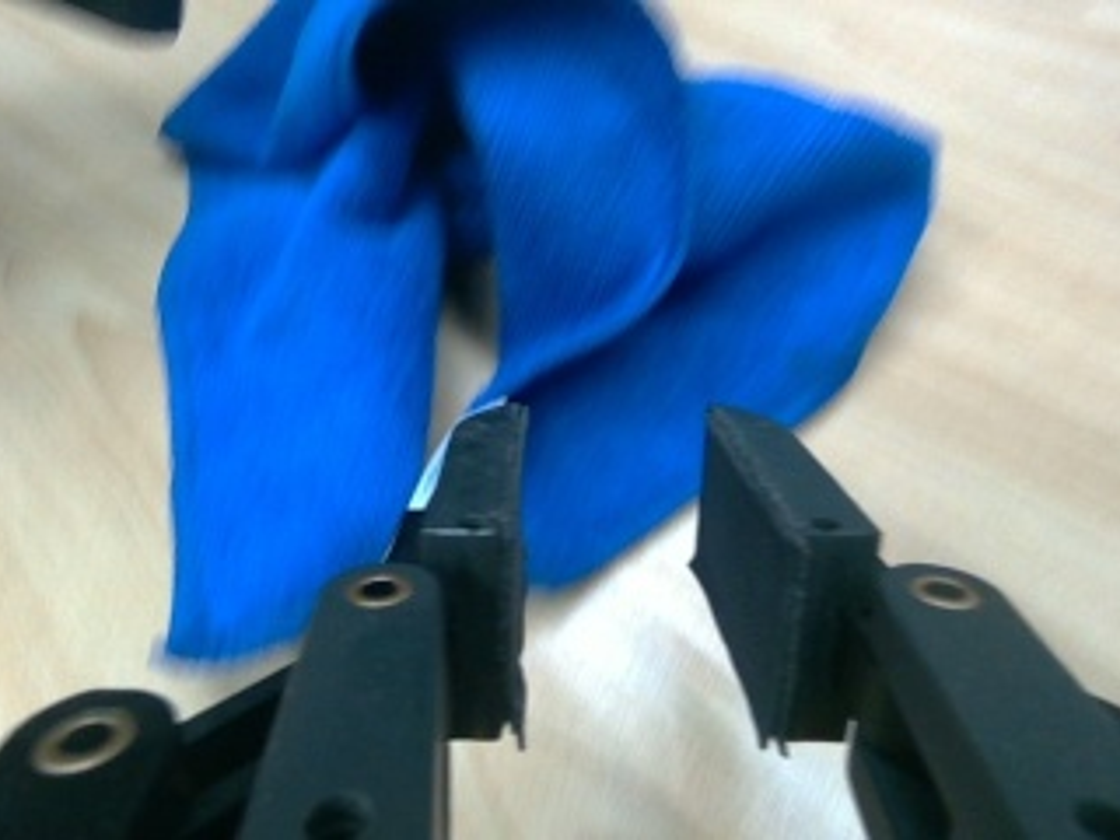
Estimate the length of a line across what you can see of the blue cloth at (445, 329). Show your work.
Actual size ≈ 16.8 cm
Edges: (162, 329), (869, 329)
Apparent size = 869 − 162 = 707 px
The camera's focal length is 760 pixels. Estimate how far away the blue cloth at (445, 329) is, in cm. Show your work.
Distance = focal length × actual size / apparent size = 760 × 16.8 / 707 = 18.1 cm
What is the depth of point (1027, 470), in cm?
15.0
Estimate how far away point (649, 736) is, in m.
0.130
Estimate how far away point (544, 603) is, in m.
0.145
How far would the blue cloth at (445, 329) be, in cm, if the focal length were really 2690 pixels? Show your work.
Distance = focal length × actual size / apparent size = 2690 × 16.8 / 707 = 63.9 cm
